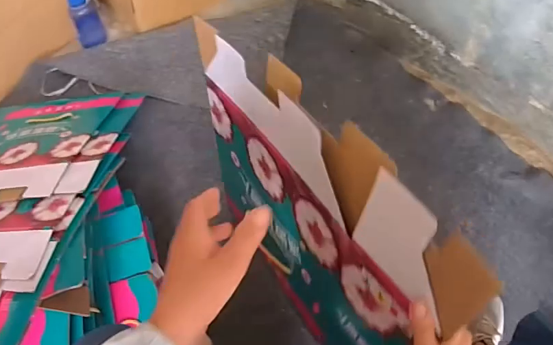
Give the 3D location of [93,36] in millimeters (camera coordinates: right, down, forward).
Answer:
(-484, -387, 1029)

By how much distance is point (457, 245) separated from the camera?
303mm

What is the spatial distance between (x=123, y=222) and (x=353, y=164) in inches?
20.36

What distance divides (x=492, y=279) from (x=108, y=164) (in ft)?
2.074

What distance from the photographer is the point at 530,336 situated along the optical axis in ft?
1.684

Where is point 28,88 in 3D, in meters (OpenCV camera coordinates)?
(-0.670, -0.259, 1.005)

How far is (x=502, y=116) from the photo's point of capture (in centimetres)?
96.8

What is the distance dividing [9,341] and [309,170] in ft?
1.349

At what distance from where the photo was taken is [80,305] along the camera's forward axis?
53.5 cm

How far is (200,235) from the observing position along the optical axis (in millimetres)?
313

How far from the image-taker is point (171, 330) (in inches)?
10.46

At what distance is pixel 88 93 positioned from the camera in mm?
978

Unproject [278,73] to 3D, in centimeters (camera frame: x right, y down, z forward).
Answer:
(0.2, -10.5, 43.8)

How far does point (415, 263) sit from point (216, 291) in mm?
166

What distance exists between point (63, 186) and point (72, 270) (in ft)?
0.573

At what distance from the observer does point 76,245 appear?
22.12 inches

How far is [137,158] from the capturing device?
0.925 meters

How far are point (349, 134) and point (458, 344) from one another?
8.31 inches
